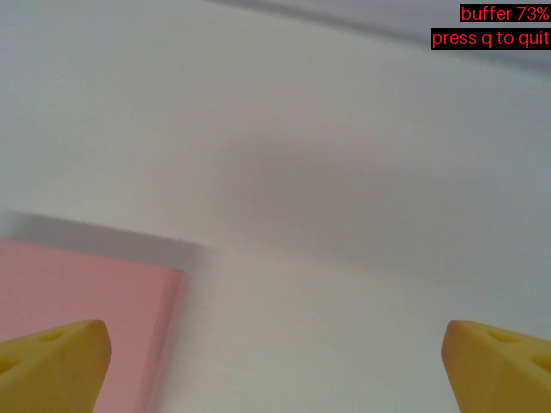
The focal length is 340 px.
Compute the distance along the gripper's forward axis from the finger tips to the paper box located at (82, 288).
13.9 centimetres

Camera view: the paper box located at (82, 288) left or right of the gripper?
Left

